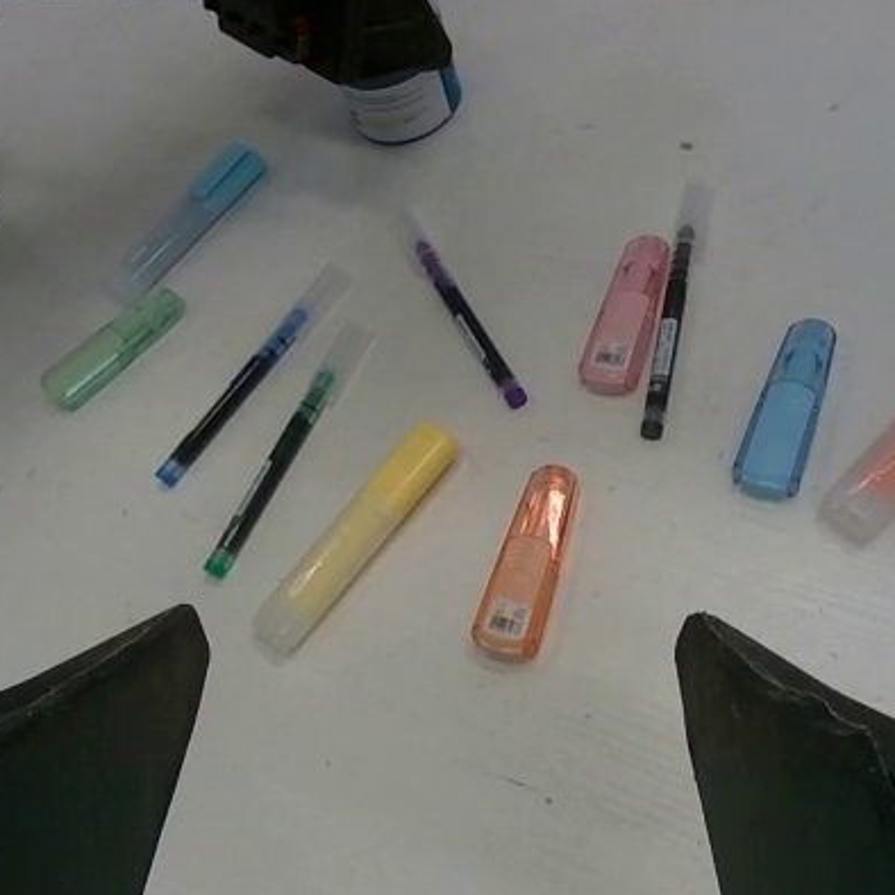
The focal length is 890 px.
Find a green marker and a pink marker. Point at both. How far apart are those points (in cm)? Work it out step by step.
Green marker: pixel (353, 341), depth: about 44.6 cm
Pink marker: pixel (616, 353), depth: about 39.3 cm
Gap in the image plane: about 12.5 cm
Depth gap = 44.6 - 39.3 = 5.3 cm
Total distance = sqrt(gap in the image plane^2 + depth gap^2) = sqrt(12.5^2 + 5.3^2) = 13.6 cm
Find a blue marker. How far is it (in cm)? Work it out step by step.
Position in the image: (773, 455)
Edges: (760, 399), (816, 417)
Span in the image = sqrt((816 - 760)^2 + (417 - 399)^2) = 59 px
Physical span: about 2.4 cm
Distance from the camera = focal length * physical span / span in the image = 890 * 2.4 / 59 = 36.2 cm
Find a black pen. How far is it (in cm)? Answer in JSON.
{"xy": [696, 201], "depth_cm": 43.4}
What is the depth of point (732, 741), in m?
0.119
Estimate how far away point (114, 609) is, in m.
0.413
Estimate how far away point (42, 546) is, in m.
0.438
